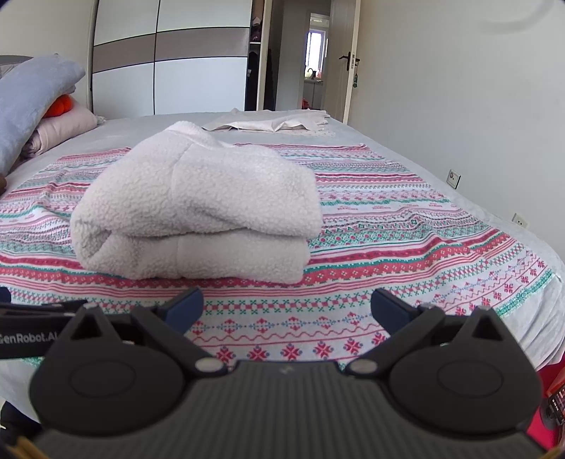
### Pick the farther one: the spot at x=182, y=60 or the flat pale cloth @ x=275, y=124.
The spot at x=182, y=60 is deeper.

### From the camera, how far is the door @ x=348, y=71?
It's roughly 1.94 metres from the lens.

### I'd like the distance from the camera to the spot at x=314, y=25.
That's 3.28 metres.

### Checking: how far is the spot at x=493, y=294 from my camera right now?
The camera is 0.25 metres from the spot at x=493, y=294.

### Estimate depth: the spot at x=243, y=248.
Around 0.25 metres.

### quick q: the spot at x=221, y=93 farther from cam than the spot at x=202, y=199? Return a boolean.
true

### What depth does the camera see the spot at x=128, y=100 at?
Roughly 1.91 metres.

### Q: distance between the door @ x=348, y=71 and the spot at x=243, y=248?
Around 2.25 metres.

